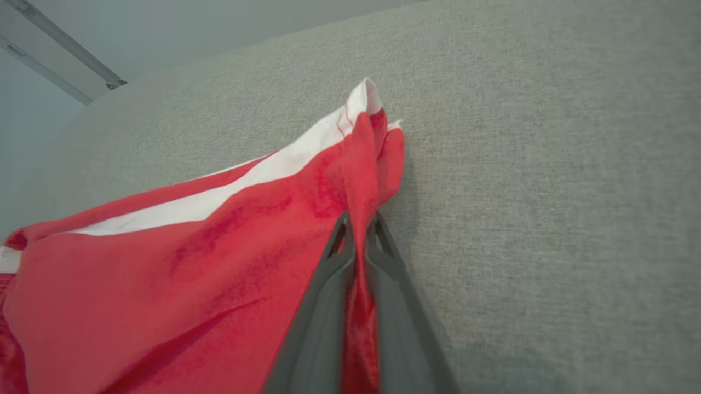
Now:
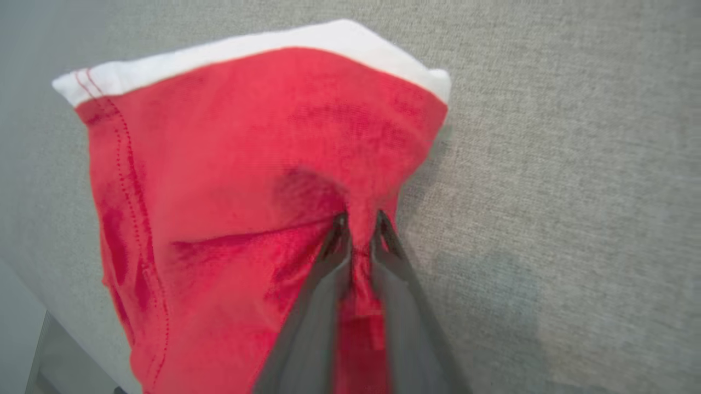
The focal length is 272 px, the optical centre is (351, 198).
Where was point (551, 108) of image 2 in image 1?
[426, 208]
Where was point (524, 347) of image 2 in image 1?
out of view
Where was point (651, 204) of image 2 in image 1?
[523, 282]
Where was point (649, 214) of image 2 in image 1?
[524, 291]
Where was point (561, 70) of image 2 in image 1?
[429, 177]
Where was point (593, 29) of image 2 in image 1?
[448, 142]
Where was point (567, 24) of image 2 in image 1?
[429, 141]
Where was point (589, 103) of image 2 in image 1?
[454, 201]
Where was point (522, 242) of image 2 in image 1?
hidden
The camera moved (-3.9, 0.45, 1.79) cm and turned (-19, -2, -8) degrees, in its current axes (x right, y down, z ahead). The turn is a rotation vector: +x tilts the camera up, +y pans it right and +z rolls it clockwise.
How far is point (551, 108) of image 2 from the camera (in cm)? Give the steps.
Match in image 1: (426, 208)
Lens distortion: small
Corrected for the turn = (426, 208) rotated by (19, 2, 8) degrees = (444, 127)
Shift in x = 444 - 551 = -107 px
Pixels from centre = 444 - 351 = 93 px
Depth = (focal length * move right - pixels from centre * move ahead) / shift = (272 * (-3.9) - 93 * 1.79) / (-107) = (-1060.8 - 166.47) / (-107) = -1227.27 / (-107) = 11.5 cm
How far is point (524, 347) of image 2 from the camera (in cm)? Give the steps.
Match in image 1: out of view, so can't triangulate
Depth ~ 9.9 cm
